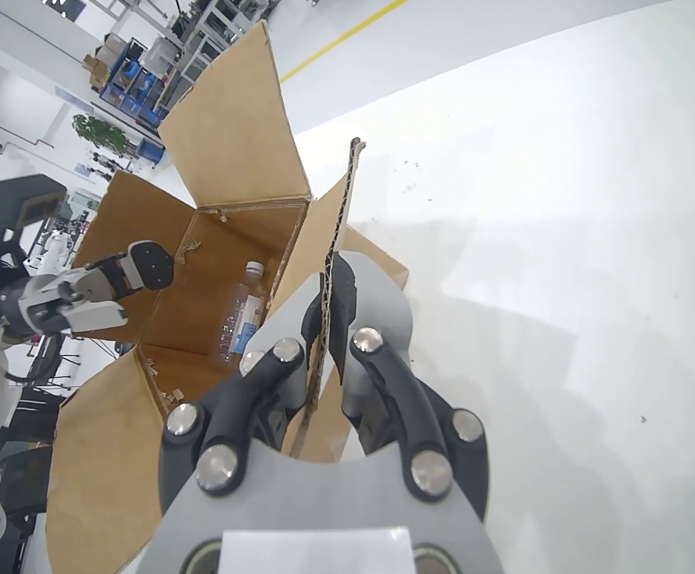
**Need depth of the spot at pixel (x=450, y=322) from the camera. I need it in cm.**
It's about 28.2 cm away.

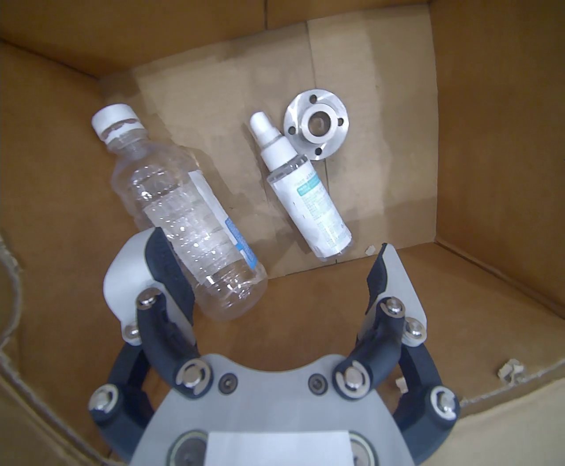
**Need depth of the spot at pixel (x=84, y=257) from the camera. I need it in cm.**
It's about 12.4 cm away.

